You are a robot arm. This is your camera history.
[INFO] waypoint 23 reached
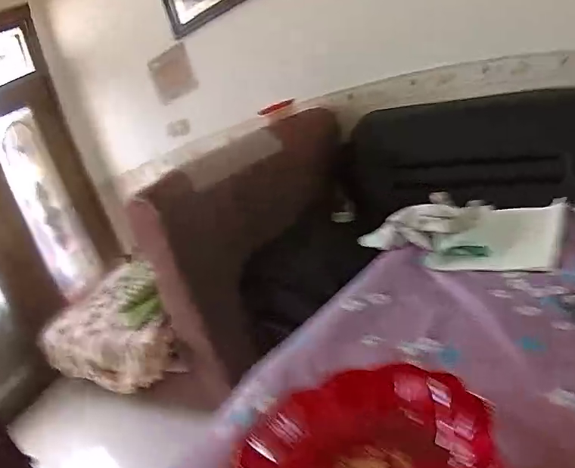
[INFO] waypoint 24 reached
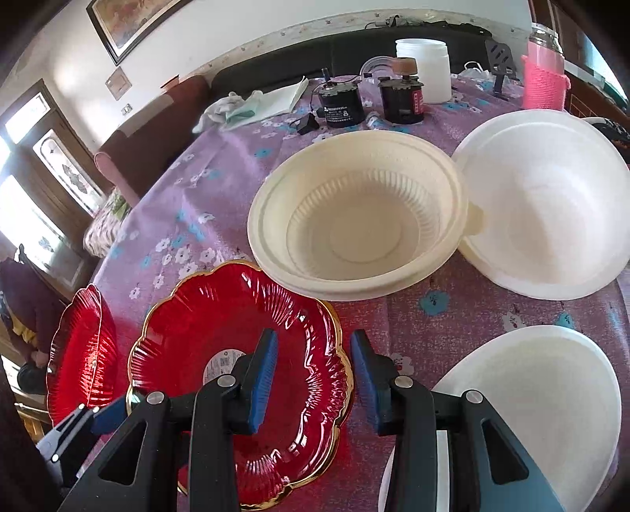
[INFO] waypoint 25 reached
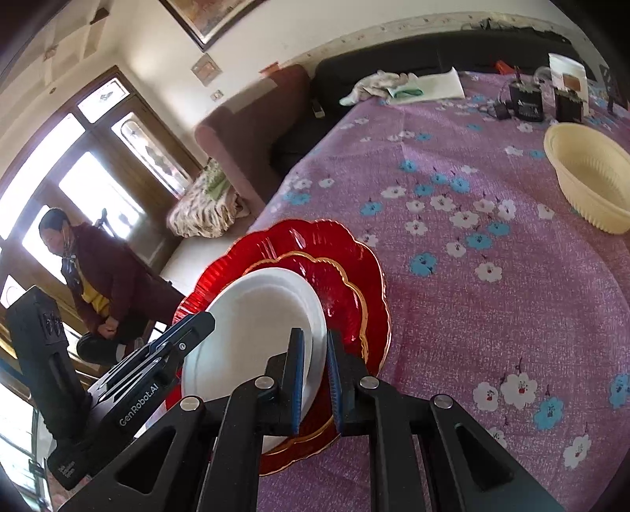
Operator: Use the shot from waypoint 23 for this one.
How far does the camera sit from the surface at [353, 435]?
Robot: 1 foot
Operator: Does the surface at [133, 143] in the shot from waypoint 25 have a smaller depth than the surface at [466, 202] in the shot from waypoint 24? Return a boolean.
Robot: false
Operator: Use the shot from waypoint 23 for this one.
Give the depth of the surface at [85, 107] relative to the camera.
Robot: 10 feet
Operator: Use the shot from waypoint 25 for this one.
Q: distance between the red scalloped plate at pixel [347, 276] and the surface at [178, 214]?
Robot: 8 feet
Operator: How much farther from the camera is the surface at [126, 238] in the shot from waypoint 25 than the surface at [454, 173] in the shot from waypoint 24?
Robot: 7 feet
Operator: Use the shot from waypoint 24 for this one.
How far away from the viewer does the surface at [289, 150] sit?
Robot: 1 foot
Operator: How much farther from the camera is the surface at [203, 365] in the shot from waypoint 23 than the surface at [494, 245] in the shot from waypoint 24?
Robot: 5 feet
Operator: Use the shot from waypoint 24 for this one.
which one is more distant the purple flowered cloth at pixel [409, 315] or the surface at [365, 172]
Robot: the surface at [365, 172]
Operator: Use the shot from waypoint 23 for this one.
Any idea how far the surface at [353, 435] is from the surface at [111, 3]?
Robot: 10 feet
